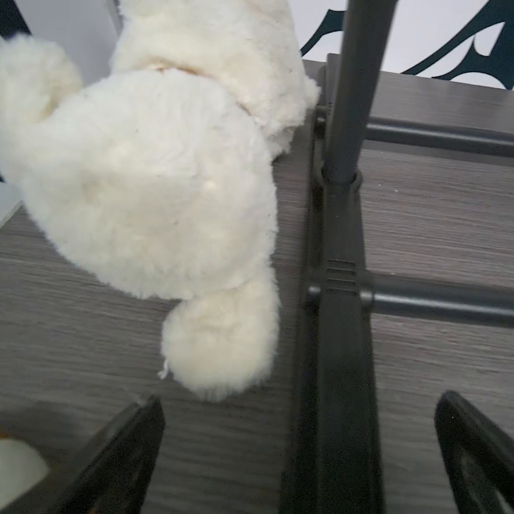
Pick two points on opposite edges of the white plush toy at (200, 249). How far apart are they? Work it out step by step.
Real size ~ 19.1 cm
Edge pixels: (123, 25), (248, 387)
Size in pixels = sqrt((248 - 123)**2 + (387 - 25)**2) = 383 px
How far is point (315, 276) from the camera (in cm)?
14.3
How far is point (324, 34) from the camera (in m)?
0.382
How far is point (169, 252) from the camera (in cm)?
11.9
